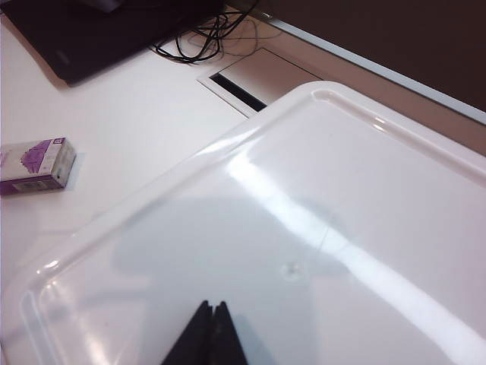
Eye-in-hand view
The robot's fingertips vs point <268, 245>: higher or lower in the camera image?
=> lower
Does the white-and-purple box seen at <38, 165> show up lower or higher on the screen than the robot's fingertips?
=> higher
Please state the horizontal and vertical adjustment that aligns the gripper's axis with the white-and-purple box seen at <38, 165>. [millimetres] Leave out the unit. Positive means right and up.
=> (-206, -87)
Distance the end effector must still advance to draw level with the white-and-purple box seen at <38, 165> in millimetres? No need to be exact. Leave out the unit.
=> 239
